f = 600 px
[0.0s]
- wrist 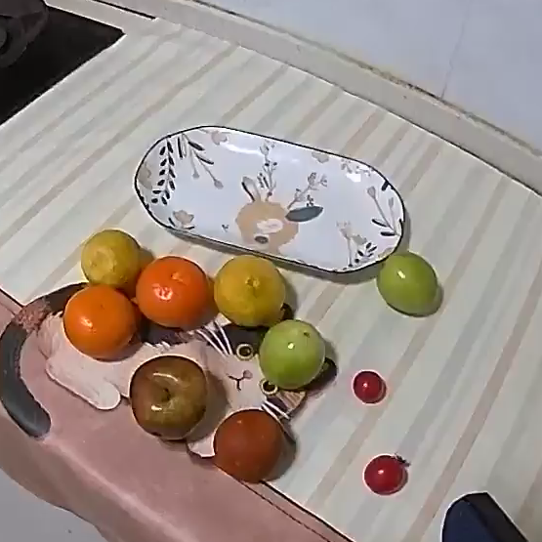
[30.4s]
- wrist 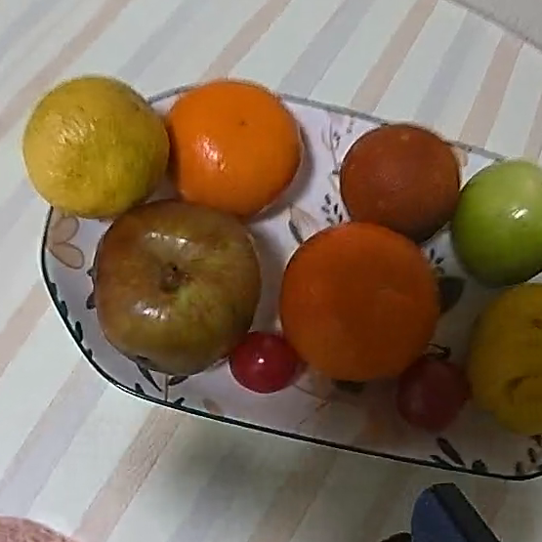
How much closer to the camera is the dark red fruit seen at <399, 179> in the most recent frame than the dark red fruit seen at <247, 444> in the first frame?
8.1 inches.
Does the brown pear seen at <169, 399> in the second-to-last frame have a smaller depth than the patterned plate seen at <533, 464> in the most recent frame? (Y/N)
N.
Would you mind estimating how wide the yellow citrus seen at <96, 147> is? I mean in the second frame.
Approx. 2.1 inches.
